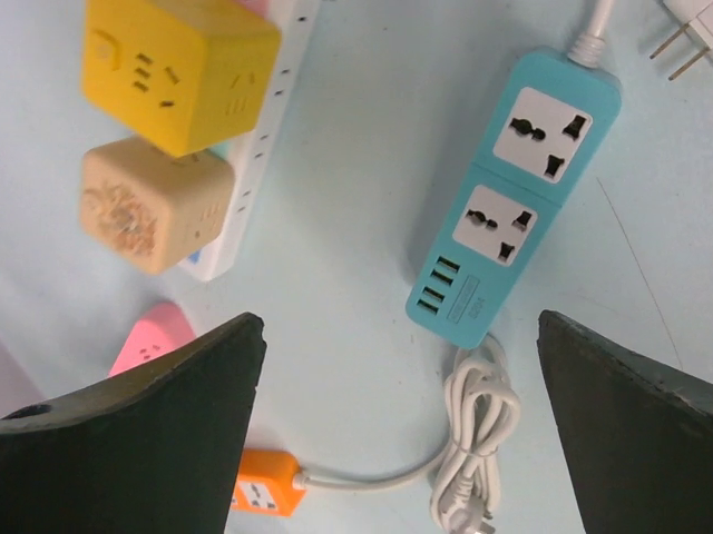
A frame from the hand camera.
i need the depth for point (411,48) 24.7 cm.
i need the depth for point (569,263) 25.7 cm.
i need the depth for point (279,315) 37.7 cm.
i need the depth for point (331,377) 38.1 cm.
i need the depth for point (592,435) 10.4 cm.
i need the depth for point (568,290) 26.4 cm.
